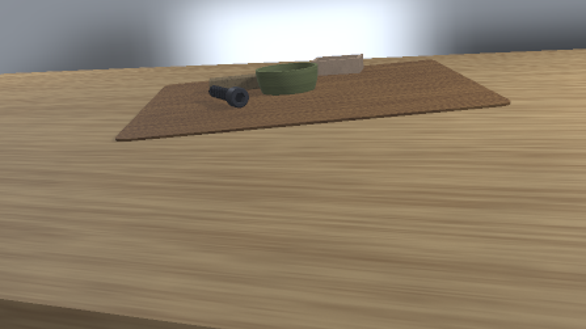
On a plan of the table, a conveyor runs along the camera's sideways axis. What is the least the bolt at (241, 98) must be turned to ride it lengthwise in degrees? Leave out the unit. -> 62
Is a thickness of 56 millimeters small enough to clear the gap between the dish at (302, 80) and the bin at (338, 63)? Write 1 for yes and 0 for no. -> 1
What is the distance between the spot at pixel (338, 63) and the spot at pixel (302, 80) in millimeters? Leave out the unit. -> 154
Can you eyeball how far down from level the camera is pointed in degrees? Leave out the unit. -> 15
